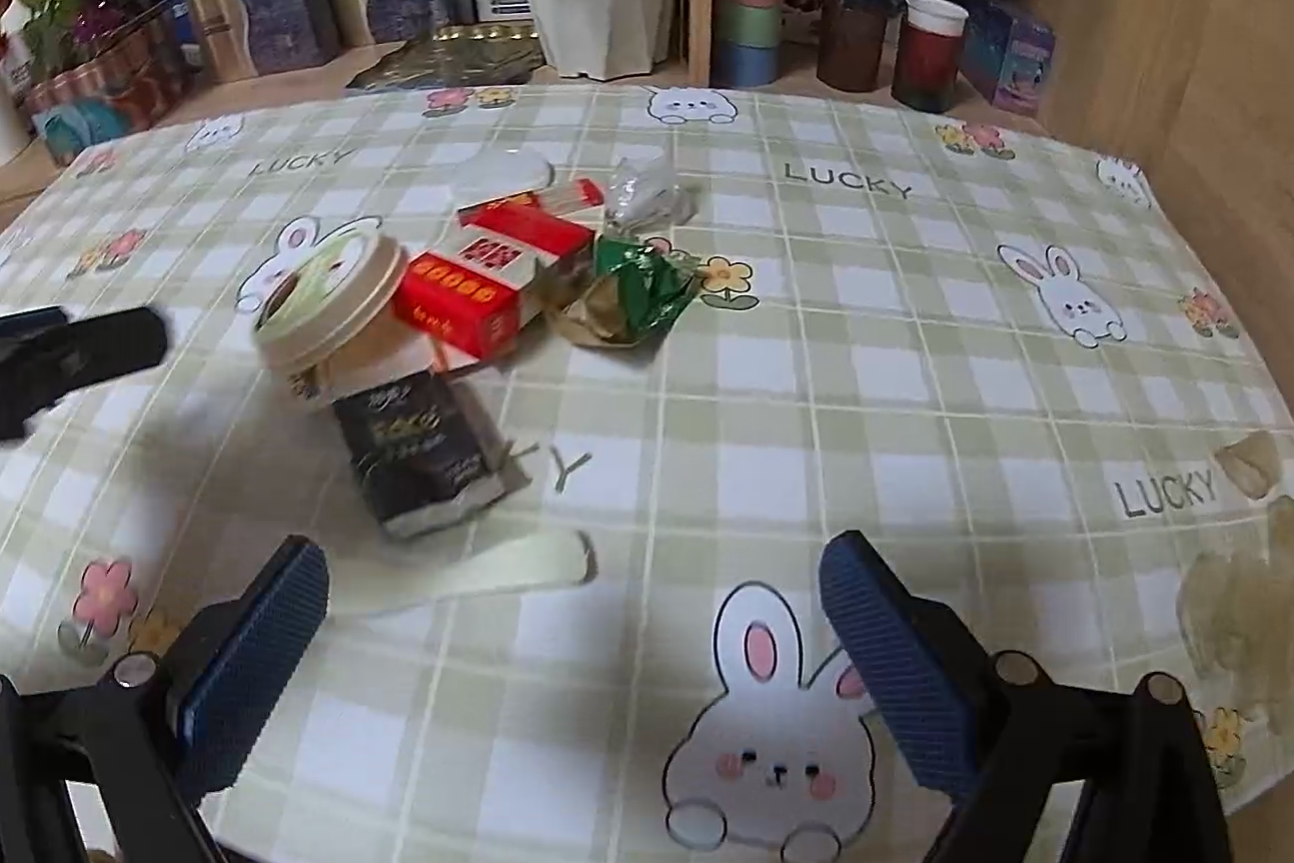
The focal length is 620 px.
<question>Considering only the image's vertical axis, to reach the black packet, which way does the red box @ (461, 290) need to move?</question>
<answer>down</answer>
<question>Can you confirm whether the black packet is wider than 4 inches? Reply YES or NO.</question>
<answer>NO</answer>
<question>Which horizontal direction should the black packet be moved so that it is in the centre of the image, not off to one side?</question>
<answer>right</answer>
